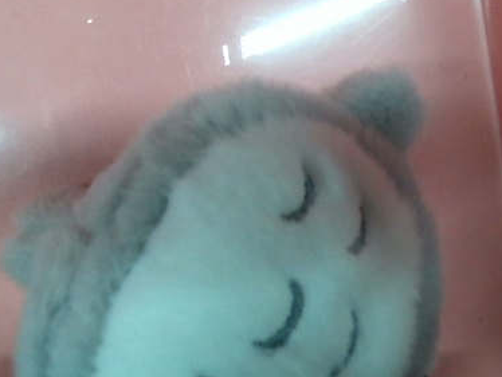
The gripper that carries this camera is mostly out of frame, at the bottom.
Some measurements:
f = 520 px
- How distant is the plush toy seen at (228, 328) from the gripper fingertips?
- About 0.083 m.
